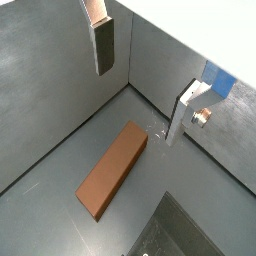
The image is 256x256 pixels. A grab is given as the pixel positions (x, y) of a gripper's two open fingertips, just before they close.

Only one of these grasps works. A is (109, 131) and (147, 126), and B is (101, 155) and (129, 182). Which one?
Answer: B

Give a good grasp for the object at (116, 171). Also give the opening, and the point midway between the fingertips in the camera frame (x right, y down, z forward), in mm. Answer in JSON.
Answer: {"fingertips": [[101, 151], [131, 185]], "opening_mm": 79, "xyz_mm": [-18, 56, 301]}

